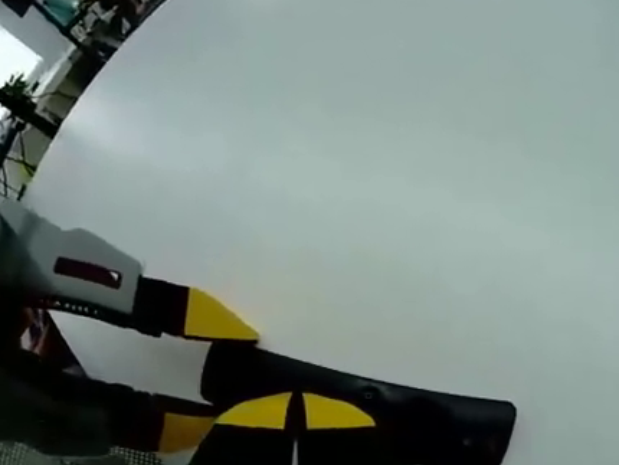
Operator: Is the surface at (108, 281) set back farther from the camera than the surface at (518, 193)?
[A] Yes
[B] No
Robot: [B] No
Operator: Which lies at the greater depth: the surface at (294, 163) or the surface at (117, 290)?
[A] the surface at (117, 290)
[B] the surface at (294, 163)
Robot: [B] the surface at (294, 163)
Operator: how much deeper in the frame is the surface at (462, 193) than the surface at (514, 282)
Robot: 2.5 centimetres
Operator: How far from the camera would you say the surface at (470, 216) is?
[A] 13.8 centimetres
[B] 23.8 centimetres
[C] 70.6 centimetres
[D] 41.0 centimetres
Robot: [A] 13.8 centimetres
Operator: Between the surface at (117, 290) and the surface at (514, 282), how far is it?
[A] 6.0 centimetres
[B] 10.3 centimetres
[C] 17.4 centimetres
[D] 29.5 centimetres
Robot: [C] 17.4 centimetres
